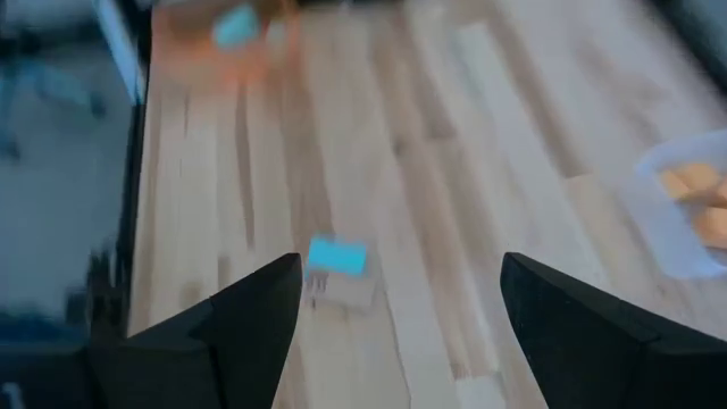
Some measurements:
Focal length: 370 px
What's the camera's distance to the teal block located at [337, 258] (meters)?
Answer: Approx. 0.391 meters.
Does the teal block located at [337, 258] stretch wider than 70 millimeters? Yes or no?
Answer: No.
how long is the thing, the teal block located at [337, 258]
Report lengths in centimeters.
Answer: Approx. 6.1 centimeters.
